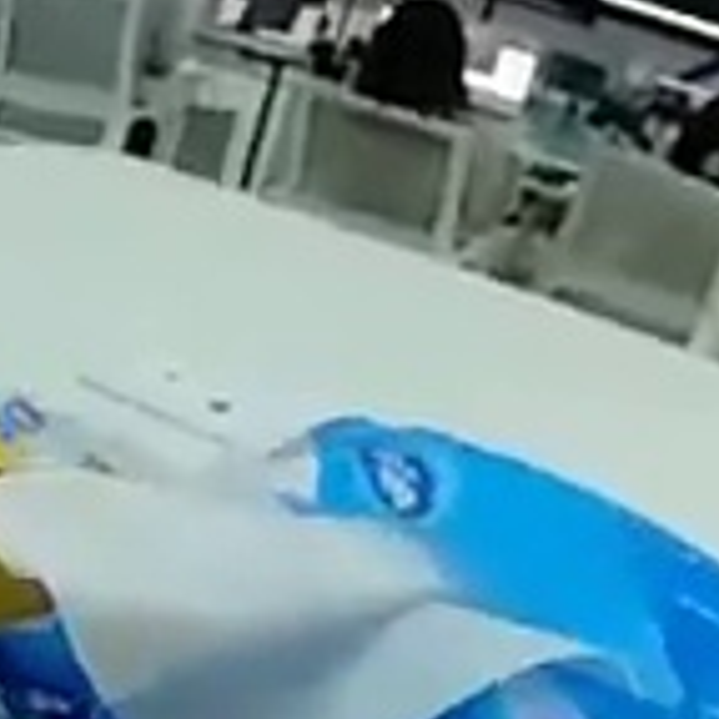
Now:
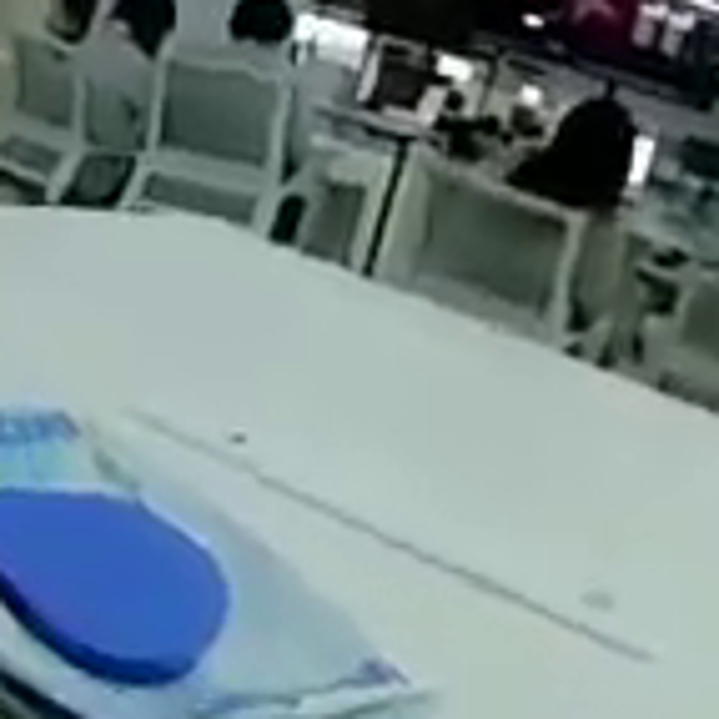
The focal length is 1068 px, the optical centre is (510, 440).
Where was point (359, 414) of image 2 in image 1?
[341, 366]
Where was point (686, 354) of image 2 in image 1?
[578, 270]
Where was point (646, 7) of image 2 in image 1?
out of view
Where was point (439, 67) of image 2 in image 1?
out of view
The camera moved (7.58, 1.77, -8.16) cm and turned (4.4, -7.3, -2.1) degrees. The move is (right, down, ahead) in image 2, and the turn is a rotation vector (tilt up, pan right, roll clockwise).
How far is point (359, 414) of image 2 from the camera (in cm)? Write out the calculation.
In image 1: (341, 366)
Lens distortion: small
Without the rotation = (341, 366) rotated by (-4.4, 7.3, 2.1) degrees = (480, 445)
Disparity in x = 480 - 359 = 121 px
Pixels from centre = 480 - 510 = -30 px
Depth = (focal length × move right - pixels from centre × move ahead) / disparity = (1068 × 7.58 - (-30) × (-8.16)) / 121 = (8095.44 - 244.8) / 121 = 7850.64 / 121 = 64.9 cm
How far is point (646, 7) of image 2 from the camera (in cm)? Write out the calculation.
In image 1: out of view, so can't triangulate
Depth by eye ≈ 402.8 cm
